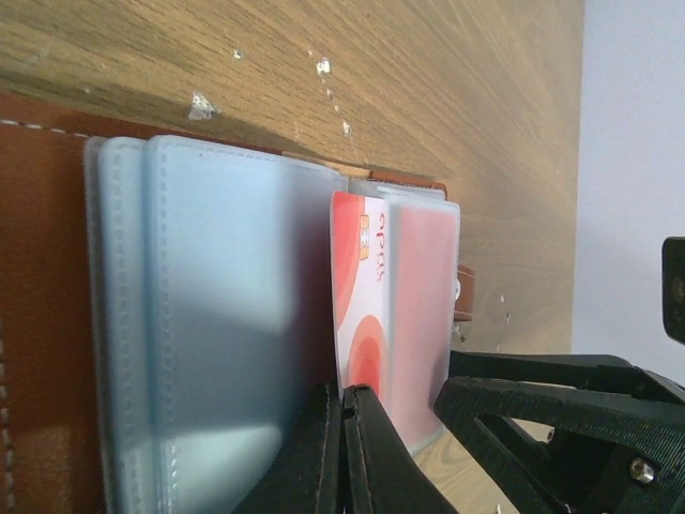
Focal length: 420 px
I want to know how far point 201,19 is from point 350,187. (in inches)
around 2.1 inches
How far from the camera would you say point 127,389 is? (in inches)
around 2.5 inches
Point 478,118 further away than point 201,19? Yes or no?
yes
Which of point 672,123 or point 350,187 is the shorter distance from the camera?
point 350,187
Tell me how far it is between point 426,258 and point 672,123. (in inches)
around 22.8 inches
